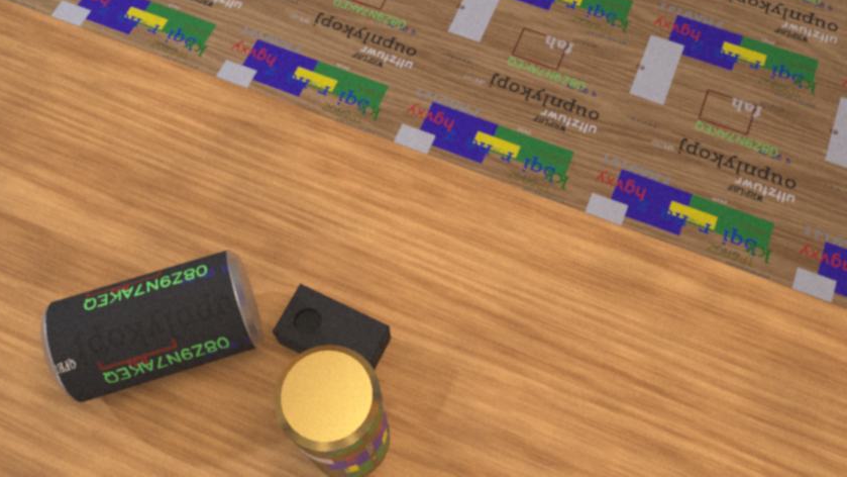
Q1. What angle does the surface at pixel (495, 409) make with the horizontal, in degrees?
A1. 0

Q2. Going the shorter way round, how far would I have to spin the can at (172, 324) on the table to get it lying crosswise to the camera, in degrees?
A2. 18

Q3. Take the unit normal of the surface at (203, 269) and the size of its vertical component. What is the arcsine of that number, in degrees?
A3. 62

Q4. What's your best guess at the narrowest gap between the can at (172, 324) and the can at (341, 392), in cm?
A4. 5

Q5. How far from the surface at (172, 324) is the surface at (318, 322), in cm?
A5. 9

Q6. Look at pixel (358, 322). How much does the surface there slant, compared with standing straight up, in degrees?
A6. 90

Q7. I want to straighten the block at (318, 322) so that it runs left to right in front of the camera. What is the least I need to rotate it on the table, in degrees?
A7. 26

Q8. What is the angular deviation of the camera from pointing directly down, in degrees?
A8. 23

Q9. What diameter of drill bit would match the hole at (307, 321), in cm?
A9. 2

